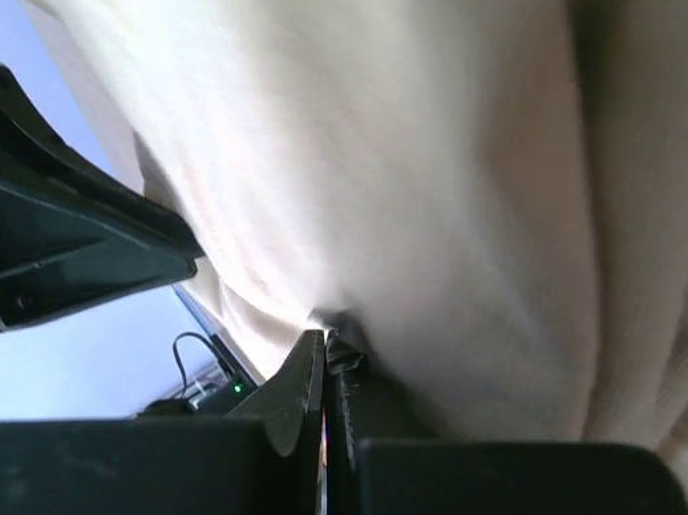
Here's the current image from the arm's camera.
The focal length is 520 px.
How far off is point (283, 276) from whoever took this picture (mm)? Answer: Around 168 millimetres.
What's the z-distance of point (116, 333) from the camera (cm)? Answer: Roughly 84 centimetres from the viewpoint.
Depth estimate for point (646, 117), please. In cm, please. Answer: Point (646, 117) sits about 7 centimetres away.
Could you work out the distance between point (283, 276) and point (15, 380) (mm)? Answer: ~788 millimetres
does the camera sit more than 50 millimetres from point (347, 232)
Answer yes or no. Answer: Yes
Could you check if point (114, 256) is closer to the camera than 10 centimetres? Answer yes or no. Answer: No
